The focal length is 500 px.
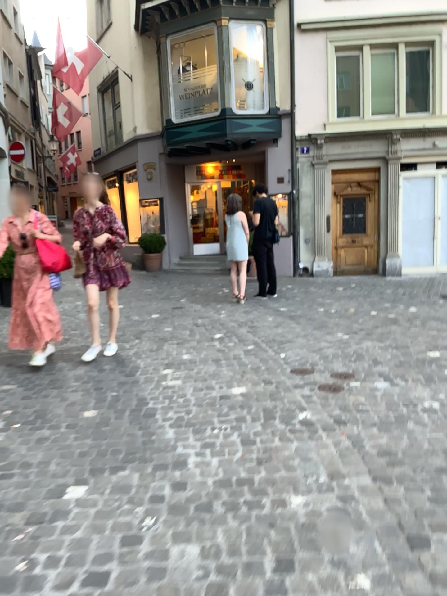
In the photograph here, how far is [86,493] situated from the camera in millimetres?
2367

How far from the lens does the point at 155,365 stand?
14.7ft

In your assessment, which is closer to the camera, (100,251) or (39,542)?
(39,542)

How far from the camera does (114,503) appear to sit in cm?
228

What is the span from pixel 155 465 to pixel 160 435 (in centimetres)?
39

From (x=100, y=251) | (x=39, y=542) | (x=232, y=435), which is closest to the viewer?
(x=39, y=542)

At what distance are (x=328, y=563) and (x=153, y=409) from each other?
1.84 m

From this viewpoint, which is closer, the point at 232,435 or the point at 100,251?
the point at 232,435

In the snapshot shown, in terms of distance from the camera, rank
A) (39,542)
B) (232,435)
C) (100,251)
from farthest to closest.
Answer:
(100,251) → (232,435) → (39,542)

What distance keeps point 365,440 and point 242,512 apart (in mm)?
1002

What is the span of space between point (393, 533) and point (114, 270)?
3469 millimetres

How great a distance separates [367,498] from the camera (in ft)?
7.41

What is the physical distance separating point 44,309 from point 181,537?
3029 millimetres

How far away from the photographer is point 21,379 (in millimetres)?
4078

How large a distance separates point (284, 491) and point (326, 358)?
2.21 metres

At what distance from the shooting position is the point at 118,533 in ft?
6.72

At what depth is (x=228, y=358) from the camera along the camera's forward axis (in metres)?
4.59

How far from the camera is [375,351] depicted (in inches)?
178

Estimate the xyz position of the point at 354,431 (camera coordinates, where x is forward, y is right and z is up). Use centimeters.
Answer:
(299, 79, -83)

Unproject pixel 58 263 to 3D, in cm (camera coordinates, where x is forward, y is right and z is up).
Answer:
(466, -153, 26)

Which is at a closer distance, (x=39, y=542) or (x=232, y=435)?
(x=39, y=542)

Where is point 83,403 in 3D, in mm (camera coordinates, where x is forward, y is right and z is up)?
(3574, -993, -797)

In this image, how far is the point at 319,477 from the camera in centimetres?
247
